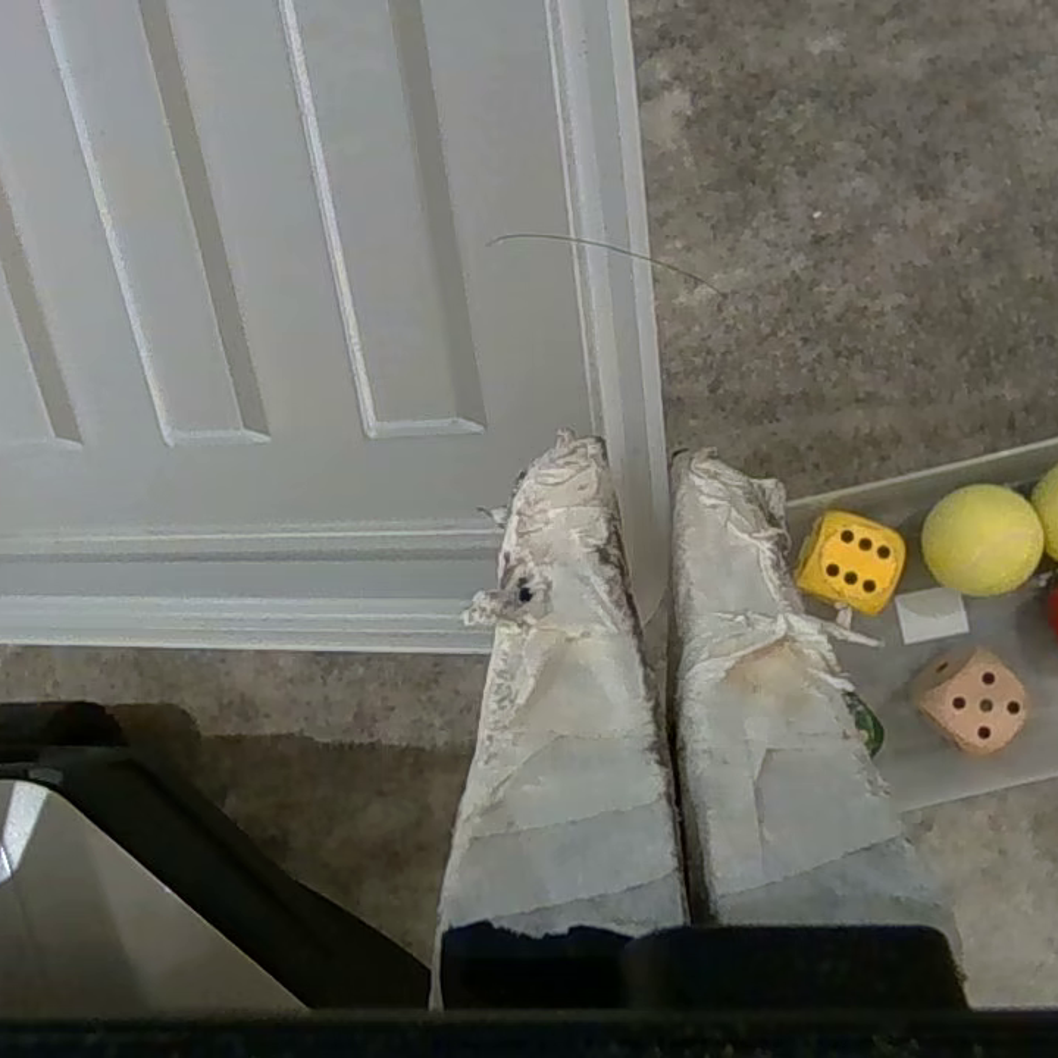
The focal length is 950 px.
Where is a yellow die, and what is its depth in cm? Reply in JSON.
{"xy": [851, 563], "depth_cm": 55.3}
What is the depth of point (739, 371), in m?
0.618
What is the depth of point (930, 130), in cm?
62.1
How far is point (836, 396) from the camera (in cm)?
61.4
